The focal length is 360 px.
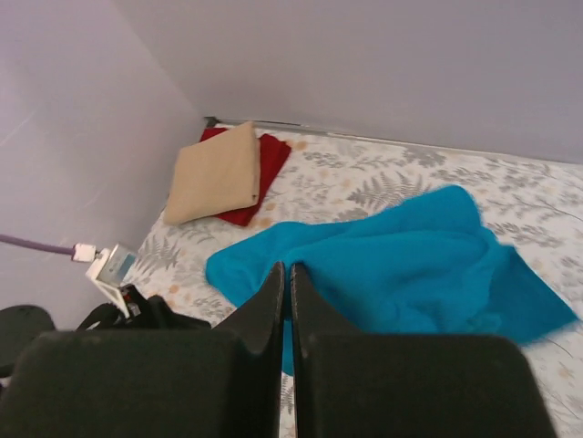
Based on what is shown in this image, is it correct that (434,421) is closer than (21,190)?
Yes

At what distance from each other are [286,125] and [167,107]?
30.3cm

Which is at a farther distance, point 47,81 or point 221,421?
point 47,81

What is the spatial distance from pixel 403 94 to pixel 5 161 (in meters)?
0.705

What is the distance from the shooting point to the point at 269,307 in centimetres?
9.5

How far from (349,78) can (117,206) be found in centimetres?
57.7

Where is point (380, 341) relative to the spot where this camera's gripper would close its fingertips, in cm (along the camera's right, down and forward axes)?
(1.0, -0.8, -11.5)

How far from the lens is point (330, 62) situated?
0.640m

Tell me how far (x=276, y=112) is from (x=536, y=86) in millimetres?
517

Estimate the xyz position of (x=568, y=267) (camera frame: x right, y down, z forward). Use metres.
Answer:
(0.404, 0.065, 0.515)

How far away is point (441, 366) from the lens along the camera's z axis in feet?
0.105

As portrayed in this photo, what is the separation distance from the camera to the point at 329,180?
739 millimetres

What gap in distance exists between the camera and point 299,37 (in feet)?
2.034

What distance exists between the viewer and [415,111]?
655 millimetres

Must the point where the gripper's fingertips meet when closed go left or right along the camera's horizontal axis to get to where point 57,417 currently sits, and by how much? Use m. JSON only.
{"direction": "left", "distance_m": 0.018}

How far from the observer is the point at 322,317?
0.088m

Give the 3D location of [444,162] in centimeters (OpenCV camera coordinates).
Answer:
(28.4, -11.2, 66.6)

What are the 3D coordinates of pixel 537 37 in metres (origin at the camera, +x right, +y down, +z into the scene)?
(0.316, -0.237, 0.454)

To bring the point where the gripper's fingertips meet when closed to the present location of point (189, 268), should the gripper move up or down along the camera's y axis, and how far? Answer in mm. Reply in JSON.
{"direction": "down", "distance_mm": 77}

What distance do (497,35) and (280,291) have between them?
1.743 feet

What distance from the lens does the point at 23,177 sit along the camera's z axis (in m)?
0.641

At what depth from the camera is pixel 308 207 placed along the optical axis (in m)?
0.725

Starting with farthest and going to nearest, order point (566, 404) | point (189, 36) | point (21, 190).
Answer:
point (189, 36), point (21, 190), point (566, 404)

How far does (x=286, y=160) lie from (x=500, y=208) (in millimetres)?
436

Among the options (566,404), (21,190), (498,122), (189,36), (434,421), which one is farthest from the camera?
(189,36)

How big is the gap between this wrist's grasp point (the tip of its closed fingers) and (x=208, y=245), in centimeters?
64.8
